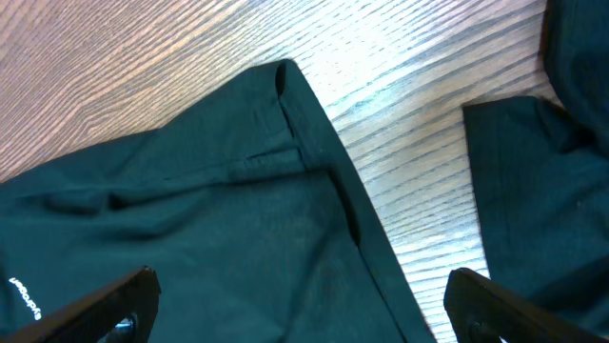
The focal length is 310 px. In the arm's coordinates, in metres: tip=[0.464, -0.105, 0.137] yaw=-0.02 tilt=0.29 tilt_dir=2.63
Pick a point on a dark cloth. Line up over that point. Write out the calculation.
Dark cloth: at (221, 199)
Spot straight below the gripper: (352, 165)
Offset right in the picture ≈ -0.108 m
Offset up in the picture ≈ -0.039 m
Picture right, in the arm's axes = (cos(yaw), sin(yaw)) = (cos(-0.02), sin(-0.02)) = (1.000, -0.020)
Picture up, in the arm's axes = (-sin(yaw), cos(yaw)) = (0.020, 1.000)
Move = offset right × picture right + offset up × picture up = -0.108 × (1.000, -0.020) + (-0.039) × (0.020, 1.000) = (-0.109, -0.037) m
Target = tip + move = (0.464, -0.105) + (-0.109, -0.037) = (0.355, -0.142) m
Length of the move = √((-0.109)² + (-0.037)²) = 0.115 m
Lined up before moving (within 0.02 m)? 0.115 ≥ 0.02, so no
